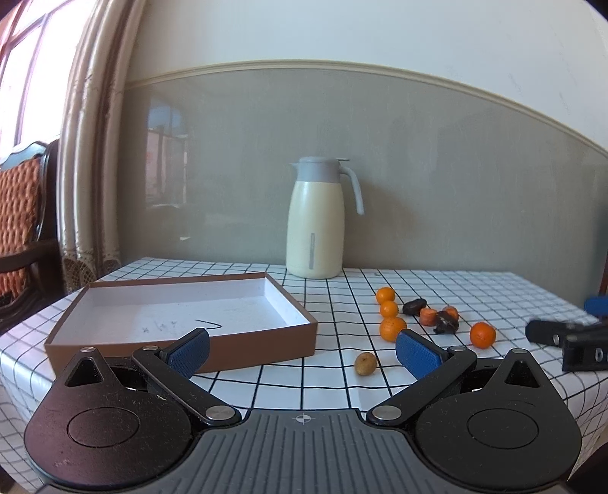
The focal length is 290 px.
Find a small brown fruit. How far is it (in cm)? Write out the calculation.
Location: (365, 363)
Endpoints: (353, 367), (377, 361)
Span in pixels = √((377 - 353)² + (367 - 361)²) = 25 px
Physical span ≈ 2.7 cm
Distance from the camera = focal length · physical span / span in pixels = 290 · 2.7 / 25 = 31.3 cm
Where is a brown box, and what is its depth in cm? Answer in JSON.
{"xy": [262, 342], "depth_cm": 31.1}
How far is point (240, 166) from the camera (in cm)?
72.1
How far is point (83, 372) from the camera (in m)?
0.069
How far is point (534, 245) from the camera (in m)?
0.738
